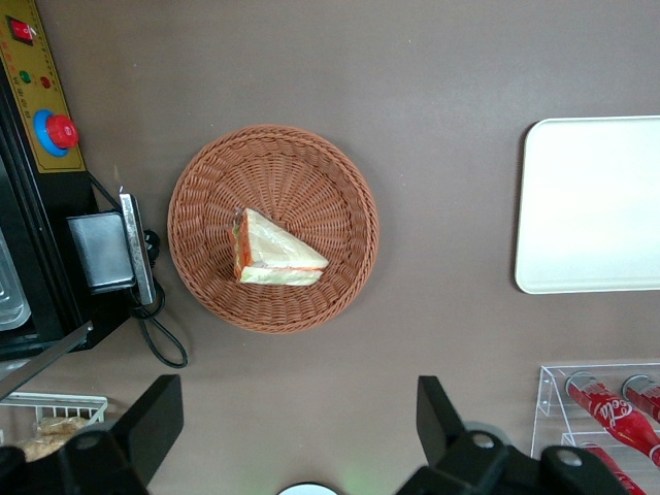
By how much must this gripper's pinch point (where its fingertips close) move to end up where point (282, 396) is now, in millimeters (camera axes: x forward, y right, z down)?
(513, -74, 191)

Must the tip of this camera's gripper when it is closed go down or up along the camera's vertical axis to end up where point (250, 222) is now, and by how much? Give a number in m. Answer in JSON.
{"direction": "up", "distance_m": 0.093}

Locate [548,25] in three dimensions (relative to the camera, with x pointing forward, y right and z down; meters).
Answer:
(0.547, 0.296, -0.314)

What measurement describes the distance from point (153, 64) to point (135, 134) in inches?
3.92

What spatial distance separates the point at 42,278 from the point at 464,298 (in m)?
0.585

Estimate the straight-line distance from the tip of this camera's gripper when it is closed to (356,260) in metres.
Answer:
0.424

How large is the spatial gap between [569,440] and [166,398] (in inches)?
31.07

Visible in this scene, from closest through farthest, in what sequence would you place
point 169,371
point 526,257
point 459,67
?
point 459,67
point 526,257
point 169,371

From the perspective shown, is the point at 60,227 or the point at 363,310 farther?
the point at 363,310

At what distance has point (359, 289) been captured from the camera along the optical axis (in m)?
0.572

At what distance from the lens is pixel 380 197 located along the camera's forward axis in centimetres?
59.9

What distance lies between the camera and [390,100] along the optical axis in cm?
56.7

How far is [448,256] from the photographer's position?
0.622 meters

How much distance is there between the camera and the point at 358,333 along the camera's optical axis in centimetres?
65.1

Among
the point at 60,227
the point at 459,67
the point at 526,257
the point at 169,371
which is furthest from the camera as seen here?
the point at 169,371

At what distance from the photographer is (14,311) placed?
0.513m

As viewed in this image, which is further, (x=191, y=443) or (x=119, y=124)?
(x=191, y=443)

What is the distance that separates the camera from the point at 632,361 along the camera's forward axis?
2.192ft

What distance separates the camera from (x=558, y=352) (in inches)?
26.10

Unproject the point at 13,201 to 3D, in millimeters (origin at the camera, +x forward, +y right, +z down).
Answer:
(456, -366, -59)

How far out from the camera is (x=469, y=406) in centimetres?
68.5

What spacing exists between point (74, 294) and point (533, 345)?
0.687 metres

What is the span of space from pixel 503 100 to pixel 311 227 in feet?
1.082

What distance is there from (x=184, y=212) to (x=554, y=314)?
0.595 metres

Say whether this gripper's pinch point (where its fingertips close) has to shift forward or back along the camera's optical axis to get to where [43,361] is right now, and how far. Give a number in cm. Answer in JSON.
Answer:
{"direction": "forward", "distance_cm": 26.6}

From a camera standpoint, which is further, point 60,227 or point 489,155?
point 489,155

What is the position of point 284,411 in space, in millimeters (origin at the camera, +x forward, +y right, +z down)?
(683, -83, 272)
